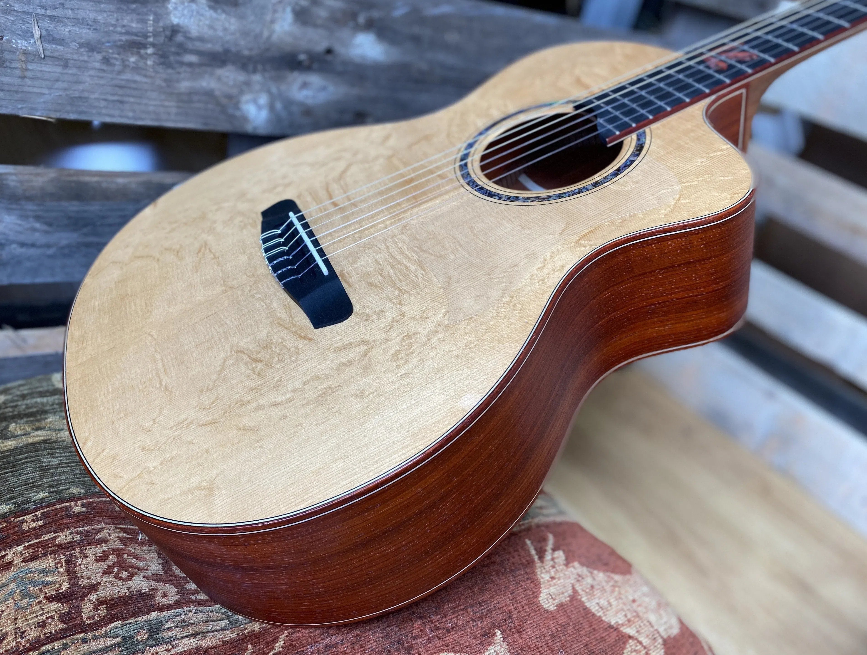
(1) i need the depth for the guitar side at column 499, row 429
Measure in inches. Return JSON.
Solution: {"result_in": 15.7}
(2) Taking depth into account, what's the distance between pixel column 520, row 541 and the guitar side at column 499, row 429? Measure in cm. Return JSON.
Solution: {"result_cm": 12.3}
